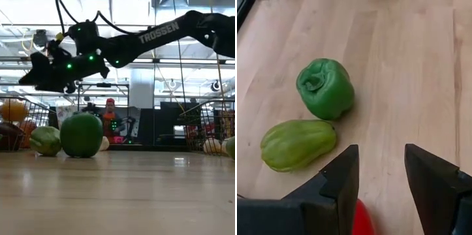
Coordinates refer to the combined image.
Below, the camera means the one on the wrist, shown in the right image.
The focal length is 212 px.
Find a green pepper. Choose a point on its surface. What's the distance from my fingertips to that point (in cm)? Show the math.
Where the fingertips would meet: at (380, 156), depth: about 11.0 cm
Green pepper: at (324, 87), depth: about 27.0 cm
Forward = object depth - fingertip depth = 27.0 - 11.0 = 16.0 cm
Right of the fingertips: about -5.7 cm
Down from the fingertips: about -6.0 cm
Total distance = sqrt(forward^2 + right^2 + down^2) = sqrt(16.0^2 + (-5.7)^2 + (-6.0)^2) = 18.0 cm
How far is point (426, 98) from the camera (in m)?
0.311
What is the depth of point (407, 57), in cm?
35.1
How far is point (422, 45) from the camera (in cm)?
35.4
